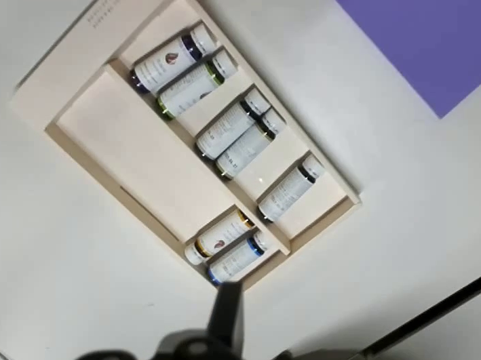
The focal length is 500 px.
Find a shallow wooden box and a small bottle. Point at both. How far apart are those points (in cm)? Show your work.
Shallow wooden box: at (77, 102), depth ~ 45.9 cm
Small bottle: at (206, 76), depth ~ 43.3 cm
Gap across the image ~ 12.4 cm
Depth gap = 45.9 - 43.3 = 2.6 cm
Distance = sqrt(gap across the image**2 + depth gap**2) = sqrt(12.4**2 + 2.6**2) = 12.7 cm
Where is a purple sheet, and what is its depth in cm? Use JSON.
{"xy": [448, 39], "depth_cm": 44.9}
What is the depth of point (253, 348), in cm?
59.1
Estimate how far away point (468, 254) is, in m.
0.546
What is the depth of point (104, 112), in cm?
46.4
